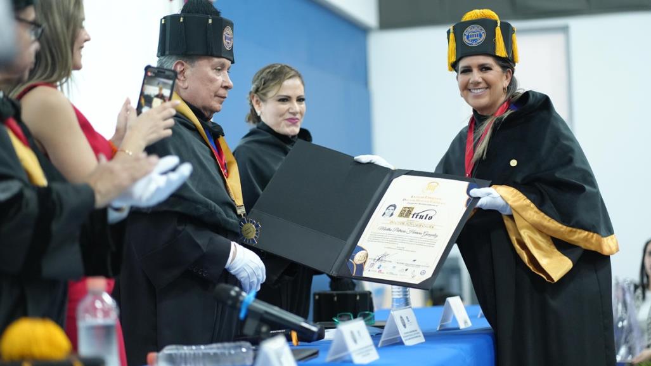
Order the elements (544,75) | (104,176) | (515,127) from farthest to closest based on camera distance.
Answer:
1. (544,75)
2. (515,127)
3. (104,176)

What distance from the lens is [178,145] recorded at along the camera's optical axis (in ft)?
9.82

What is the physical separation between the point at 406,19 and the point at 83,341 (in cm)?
772

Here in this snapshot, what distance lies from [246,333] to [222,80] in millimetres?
1525

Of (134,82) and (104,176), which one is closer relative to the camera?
(104,176)

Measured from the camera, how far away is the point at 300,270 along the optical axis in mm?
4223

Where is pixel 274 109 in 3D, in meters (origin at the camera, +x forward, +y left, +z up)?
(4.43, 0.28, 0.41)

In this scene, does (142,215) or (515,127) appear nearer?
(142,215)

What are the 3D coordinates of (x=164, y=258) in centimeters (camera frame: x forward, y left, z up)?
(288, 58, -27)

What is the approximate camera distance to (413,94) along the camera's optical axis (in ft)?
29.3

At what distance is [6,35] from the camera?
4.44ft

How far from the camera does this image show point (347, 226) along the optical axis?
321 cm

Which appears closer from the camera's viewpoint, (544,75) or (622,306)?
(622,306)

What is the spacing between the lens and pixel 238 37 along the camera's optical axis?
6.10 m

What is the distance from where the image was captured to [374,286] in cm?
782

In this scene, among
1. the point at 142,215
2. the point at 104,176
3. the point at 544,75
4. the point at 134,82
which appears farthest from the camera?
the point at 544,75

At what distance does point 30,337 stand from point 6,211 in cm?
33

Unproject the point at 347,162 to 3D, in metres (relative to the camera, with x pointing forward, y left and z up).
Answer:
(3.48, -0.10, 0.09)

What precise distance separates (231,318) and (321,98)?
4.77m

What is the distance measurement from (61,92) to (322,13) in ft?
19.5

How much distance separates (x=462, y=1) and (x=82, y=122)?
7.13 metres

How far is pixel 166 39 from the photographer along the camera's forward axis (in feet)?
10.8

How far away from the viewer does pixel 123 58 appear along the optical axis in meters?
4.71
